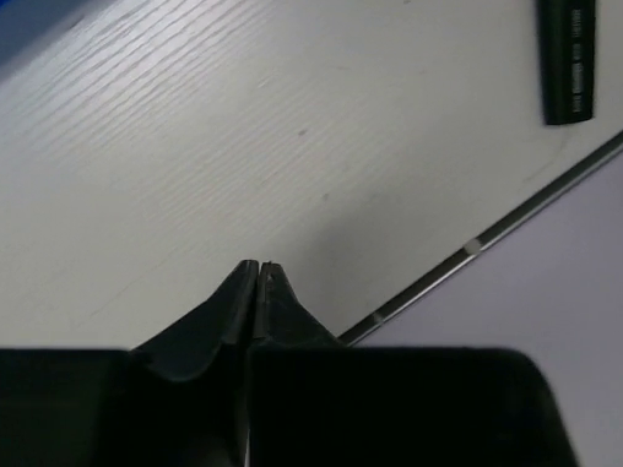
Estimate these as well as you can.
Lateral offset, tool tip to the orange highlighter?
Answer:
Right by 14.2 cm.
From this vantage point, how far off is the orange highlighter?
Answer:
22.5 cm.
